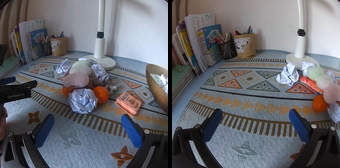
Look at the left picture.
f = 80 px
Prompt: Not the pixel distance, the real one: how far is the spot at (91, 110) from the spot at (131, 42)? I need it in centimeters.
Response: Roughly 37.4 cm.

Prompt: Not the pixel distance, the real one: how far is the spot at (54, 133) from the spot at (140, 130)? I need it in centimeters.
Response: Roughly 14.7 cm.

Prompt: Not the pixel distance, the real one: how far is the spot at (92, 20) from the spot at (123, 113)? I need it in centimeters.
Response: Roughly 46.1 cm.

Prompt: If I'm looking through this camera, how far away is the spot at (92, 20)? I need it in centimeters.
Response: Roughly 33.6 cm.

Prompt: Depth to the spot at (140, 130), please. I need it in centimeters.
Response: Roughly 5.7 cm.

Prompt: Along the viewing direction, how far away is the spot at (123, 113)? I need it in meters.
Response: Roughly 0.159 m.

